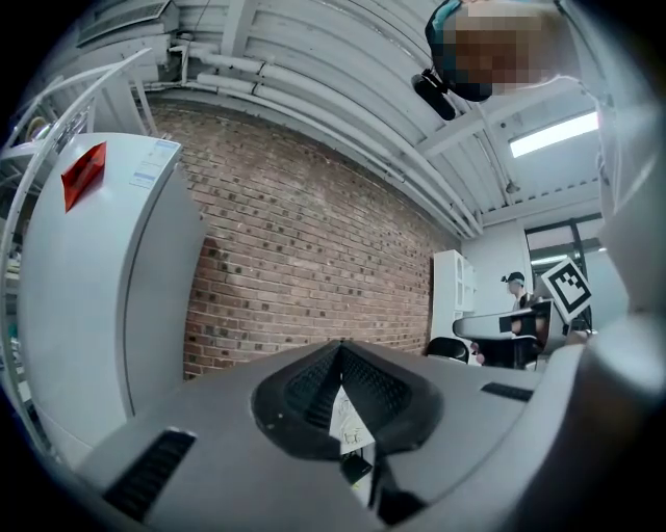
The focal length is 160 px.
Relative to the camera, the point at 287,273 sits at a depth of 92.2 centimetres.
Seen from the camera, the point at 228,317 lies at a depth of 72.6 centimetres.
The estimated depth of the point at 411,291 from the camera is 150.6 centimetres.
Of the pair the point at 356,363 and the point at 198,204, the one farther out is the point at 198,204.
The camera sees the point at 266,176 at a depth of 91.3 centimetres.
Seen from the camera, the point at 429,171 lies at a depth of 125.3 centimetres.
